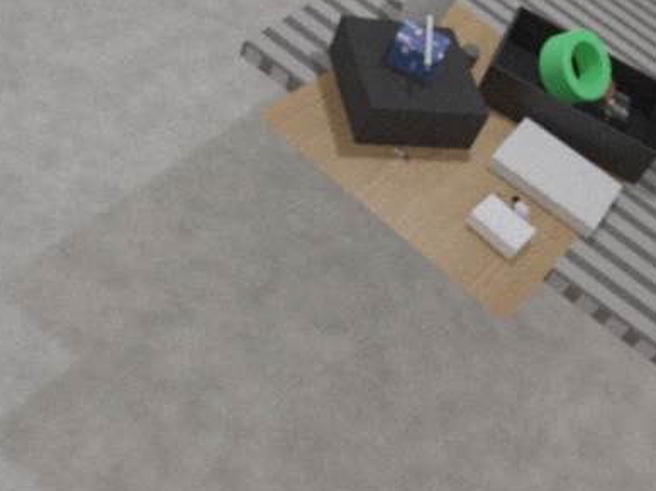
Pixel x=394, y=66 and pixel x=451, y=390: which is further from the camera? pixel x=451, y=390
I'm trying to tell which is farther from the camera, the box at x=500, y=226 or pixel x=441, y=432. pixel x=441, y=432
how far away is pixel x=451, y=390 from the box at x=500, y=226
Use cm. Roughly is fine. 66
Would you say pixel x=216, y=407 sits under 100 cm away from the camera? No.
Next, the distance between pixel x=394, y=66 and pixel x=502, y=115. Use cm. Roughly is fine. 23
Would you say pixel x=587, y=205 lies more than 63 cm from where the camera is? Yes.
